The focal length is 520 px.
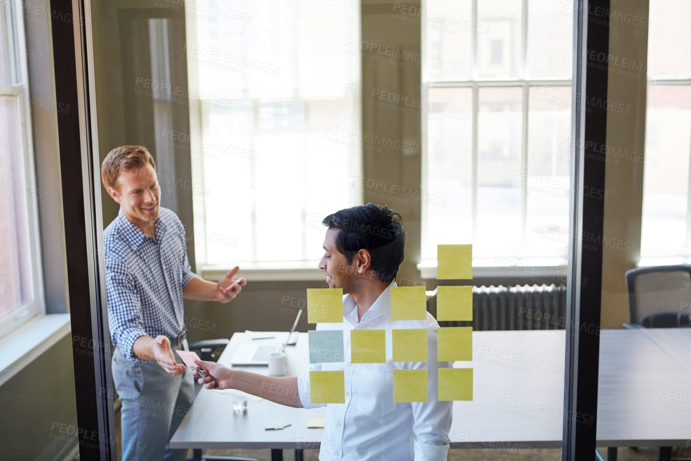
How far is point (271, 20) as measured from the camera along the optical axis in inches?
61.5

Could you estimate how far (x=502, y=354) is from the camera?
5.22ft

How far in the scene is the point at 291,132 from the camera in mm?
1597

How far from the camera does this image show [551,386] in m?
1.64

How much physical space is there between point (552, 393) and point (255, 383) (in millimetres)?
917

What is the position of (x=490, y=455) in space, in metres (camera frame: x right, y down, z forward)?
(0.46, 0.71, 1.65)

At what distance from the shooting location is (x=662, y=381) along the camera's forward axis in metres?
1.74

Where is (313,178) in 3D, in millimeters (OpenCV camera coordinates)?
(-99, -161, 1619)

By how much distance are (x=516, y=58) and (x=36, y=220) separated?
70.5 inches

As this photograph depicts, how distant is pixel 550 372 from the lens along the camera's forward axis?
1615mm

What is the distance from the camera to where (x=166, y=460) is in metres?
1.64

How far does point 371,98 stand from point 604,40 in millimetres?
635

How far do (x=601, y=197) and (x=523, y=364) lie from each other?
0.59m

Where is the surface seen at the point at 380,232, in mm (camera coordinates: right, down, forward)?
(97, 6, 1443)

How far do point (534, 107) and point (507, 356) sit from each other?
777 mm

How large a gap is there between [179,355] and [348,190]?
2.35 feet

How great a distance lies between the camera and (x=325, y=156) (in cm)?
161

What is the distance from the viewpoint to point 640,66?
1.55 meters
